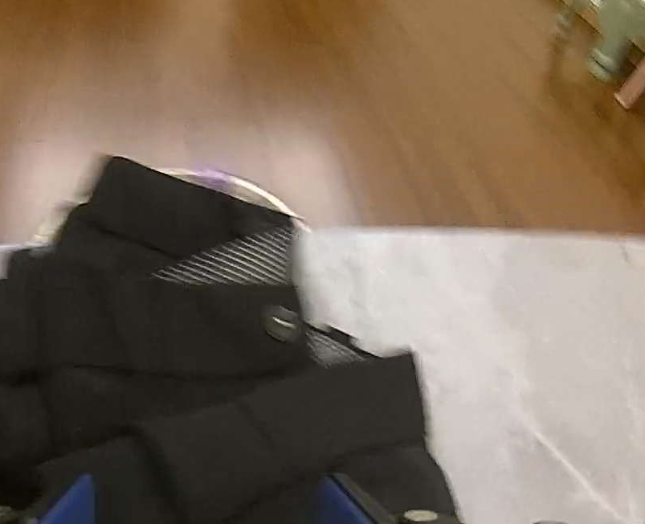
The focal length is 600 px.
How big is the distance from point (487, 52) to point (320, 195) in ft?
3.130

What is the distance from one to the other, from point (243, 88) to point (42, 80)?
1.486ft

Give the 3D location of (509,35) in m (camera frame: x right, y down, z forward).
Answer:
(0.646, -0.763, 1.844)

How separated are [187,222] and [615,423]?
0.218 m

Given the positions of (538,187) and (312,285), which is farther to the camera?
(538,187)

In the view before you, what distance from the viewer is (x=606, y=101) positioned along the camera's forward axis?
5.564ft

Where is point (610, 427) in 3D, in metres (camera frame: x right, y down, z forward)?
(0.132, 0.068, 0.240)

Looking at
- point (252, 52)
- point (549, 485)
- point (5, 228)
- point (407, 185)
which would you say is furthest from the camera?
point (252, 52)

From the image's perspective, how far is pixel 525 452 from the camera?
223mm

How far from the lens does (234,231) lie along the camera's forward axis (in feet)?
0.895

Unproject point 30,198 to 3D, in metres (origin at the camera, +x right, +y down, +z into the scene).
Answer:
(-0.502, -0.125, 0.952)

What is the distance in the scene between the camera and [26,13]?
4.690ft

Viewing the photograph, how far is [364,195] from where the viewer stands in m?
1.095

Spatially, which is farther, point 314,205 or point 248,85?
point 248,85

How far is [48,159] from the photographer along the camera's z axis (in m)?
1.022

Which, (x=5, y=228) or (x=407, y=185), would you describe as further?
(x=407, y=185)

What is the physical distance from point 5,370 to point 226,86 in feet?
3.773

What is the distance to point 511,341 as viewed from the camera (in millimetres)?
261

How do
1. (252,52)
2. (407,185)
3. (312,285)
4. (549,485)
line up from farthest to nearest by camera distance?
(252,52)
(407,185)
(312,285)
(549,485)

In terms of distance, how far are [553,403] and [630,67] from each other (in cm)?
216.2

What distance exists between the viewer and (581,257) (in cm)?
31.6

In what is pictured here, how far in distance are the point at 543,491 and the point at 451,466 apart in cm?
4.1

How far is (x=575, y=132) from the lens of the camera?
1.485 meters
